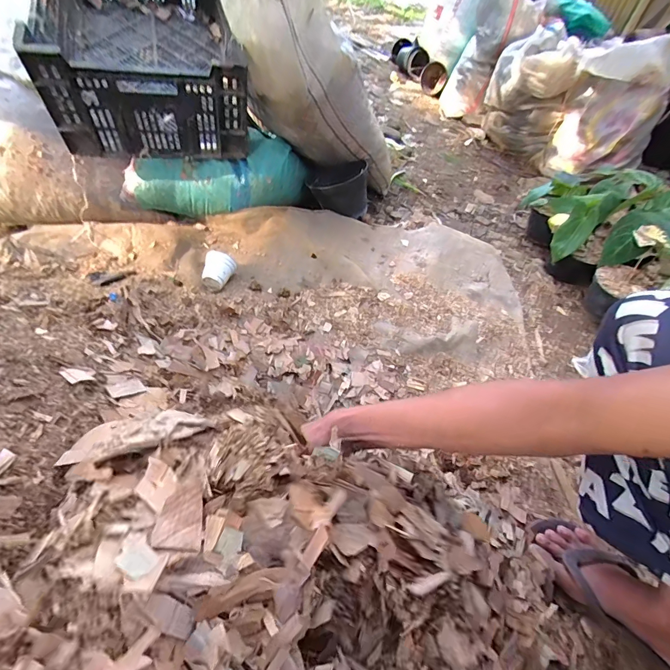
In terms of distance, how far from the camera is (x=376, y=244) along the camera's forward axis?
41.17 inches

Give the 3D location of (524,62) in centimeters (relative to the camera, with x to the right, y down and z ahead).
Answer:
(62.0, -88.8, 119.5)

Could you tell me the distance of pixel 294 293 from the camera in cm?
90.4

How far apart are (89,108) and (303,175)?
20.12 inches

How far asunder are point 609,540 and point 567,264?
70.4cm

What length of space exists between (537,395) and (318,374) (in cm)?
44.0

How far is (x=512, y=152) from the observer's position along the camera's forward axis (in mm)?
1475

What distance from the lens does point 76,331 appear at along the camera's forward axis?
54.9 cm

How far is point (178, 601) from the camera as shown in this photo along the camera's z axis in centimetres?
28.0

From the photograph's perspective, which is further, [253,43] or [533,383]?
[253,43]

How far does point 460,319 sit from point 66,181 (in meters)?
1.019

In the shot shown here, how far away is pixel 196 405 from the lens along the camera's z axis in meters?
0.561

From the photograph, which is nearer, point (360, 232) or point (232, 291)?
point (232, 291)

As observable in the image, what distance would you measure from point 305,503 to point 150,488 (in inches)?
5.53

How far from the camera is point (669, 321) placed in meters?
0.372

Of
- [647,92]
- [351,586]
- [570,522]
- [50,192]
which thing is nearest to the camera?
[351,586]

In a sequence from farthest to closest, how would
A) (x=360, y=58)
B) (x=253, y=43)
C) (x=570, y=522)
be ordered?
(x=360, y=58)
(x=253, y=43)
(x=570, y=522)

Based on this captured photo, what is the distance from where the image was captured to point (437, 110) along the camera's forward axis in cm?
158.7

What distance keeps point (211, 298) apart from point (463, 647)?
2.445 ft

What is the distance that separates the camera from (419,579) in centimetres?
38.6

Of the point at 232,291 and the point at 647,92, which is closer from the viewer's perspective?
the point at 232,291

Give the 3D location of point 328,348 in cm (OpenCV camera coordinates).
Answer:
(-1.4, 3.0, 79.3)

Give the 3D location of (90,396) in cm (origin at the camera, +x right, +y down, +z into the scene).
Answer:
(-31.1, 7.9, 46.6)
